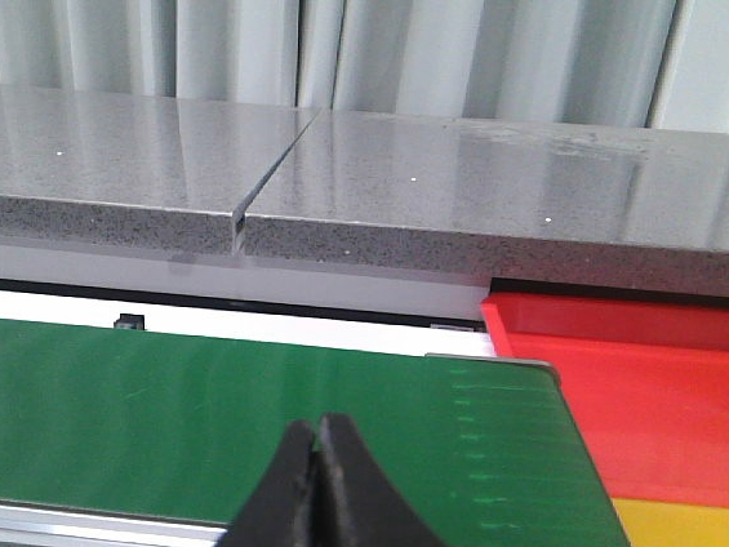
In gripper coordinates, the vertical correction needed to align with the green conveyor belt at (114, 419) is 3.9 in down.
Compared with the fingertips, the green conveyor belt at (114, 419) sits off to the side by 4.0 in to the left.
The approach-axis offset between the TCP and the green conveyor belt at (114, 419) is 6.9 in.
